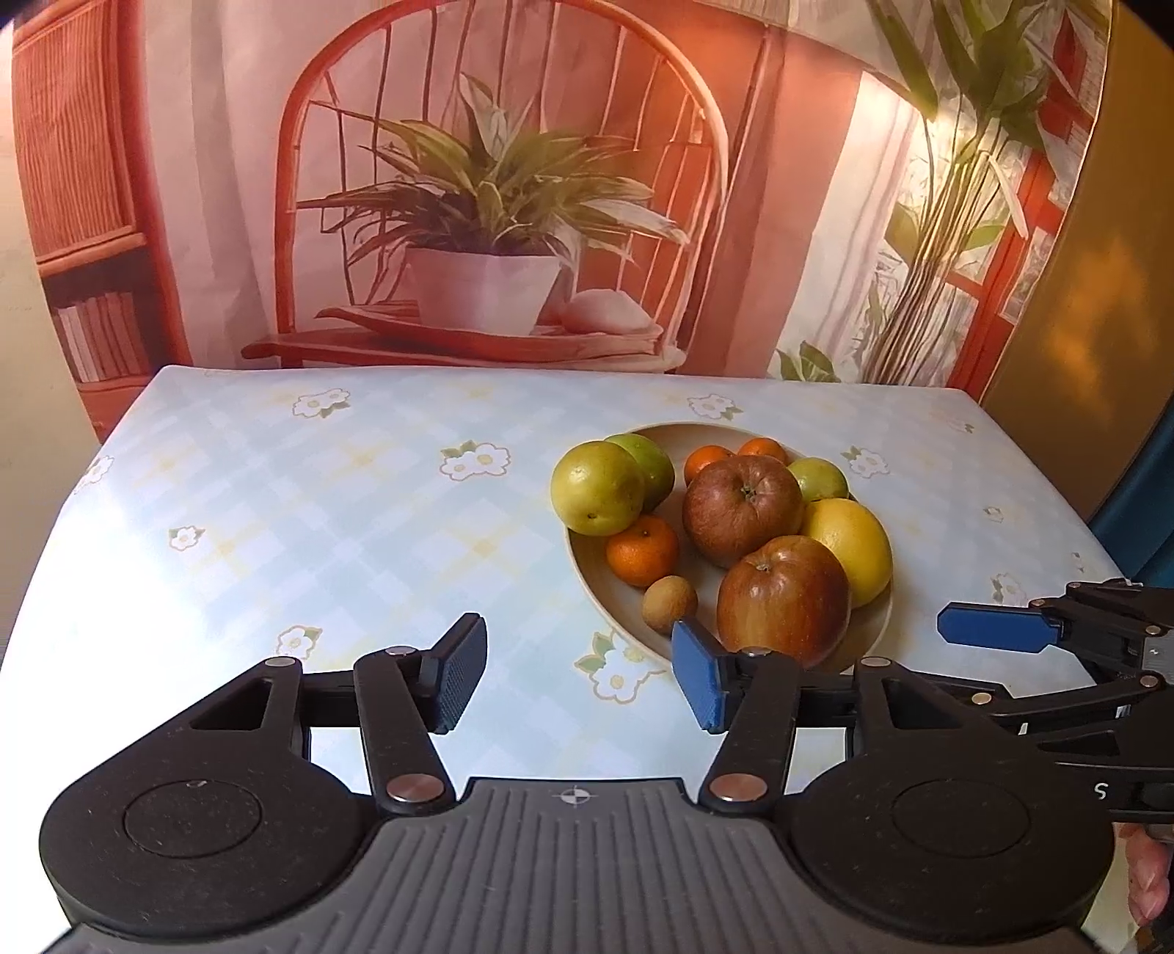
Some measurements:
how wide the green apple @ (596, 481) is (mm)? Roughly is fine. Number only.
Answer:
45
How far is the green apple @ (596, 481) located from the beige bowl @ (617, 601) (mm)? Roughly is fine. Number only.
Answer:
61
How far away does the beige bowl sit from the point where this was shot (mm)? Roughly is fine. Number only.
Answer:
269
